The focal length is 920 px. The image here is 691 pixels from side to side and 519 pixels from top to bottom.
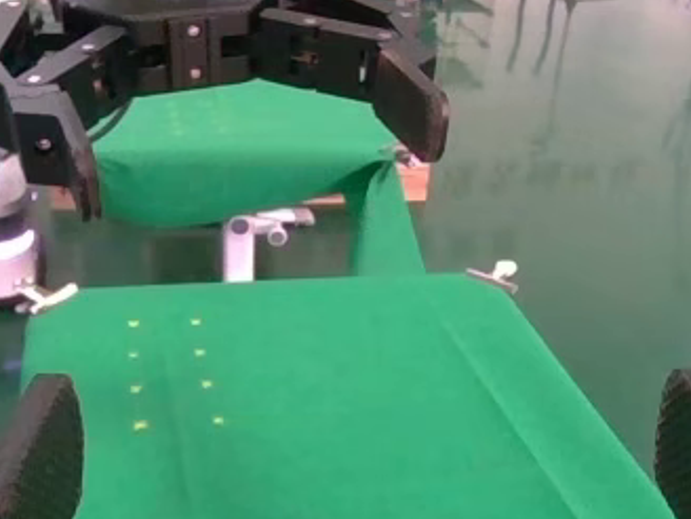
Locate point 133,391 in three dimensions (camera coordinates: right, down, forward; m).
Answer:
(-0.210, 0.131, 0.894)

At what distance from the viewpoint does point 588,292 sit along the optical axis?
2.38 m

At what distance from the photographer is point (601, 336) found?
219.8 centimetres

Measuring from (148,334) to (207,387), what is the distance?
11.8 centimetres

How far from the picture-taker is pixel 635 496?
794 mm

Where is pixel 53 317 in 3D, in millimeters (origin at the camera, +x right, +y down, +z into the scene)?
(-325, 65, 1009)

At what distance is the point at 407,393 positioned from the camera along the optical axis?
3.021ft

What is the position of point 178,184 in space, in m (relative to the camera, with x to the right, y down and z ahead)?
(-0.264, -0.115, 1.450)

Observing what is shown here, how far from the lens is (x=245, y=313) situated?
1040 mm

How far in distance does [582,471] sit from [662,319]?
5.116 feet

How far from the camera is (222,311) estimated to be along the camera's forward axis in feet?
3.42

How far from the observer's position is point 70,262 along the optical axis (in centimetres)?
226.1

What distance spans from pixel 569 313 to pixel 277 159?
1103mm

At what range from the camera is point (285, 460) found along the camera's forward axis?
32.11 inches

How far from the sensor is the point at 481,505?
776mm

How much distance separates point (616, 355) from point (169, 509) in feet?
5.17
